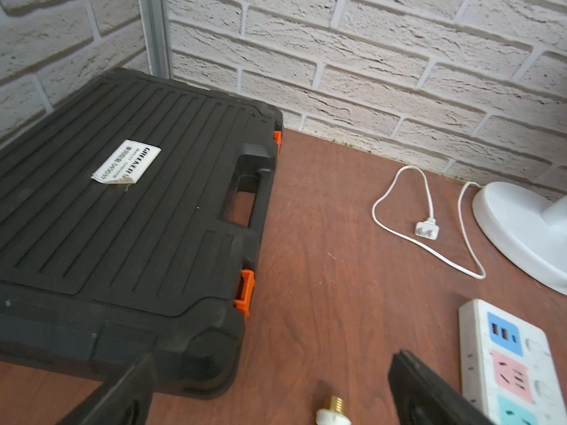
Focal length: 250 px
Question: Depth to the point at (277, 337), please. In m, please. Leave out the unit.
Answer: 0.249

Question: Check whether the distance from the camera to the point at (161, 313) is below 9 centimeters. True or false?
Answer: false

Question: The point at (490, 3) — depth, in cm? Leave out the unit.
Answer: 36.7

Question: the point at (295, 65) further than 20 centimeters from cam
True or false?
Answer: true

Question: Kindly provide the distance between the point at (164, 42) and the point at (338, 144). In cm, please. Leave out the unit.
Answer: 36.9

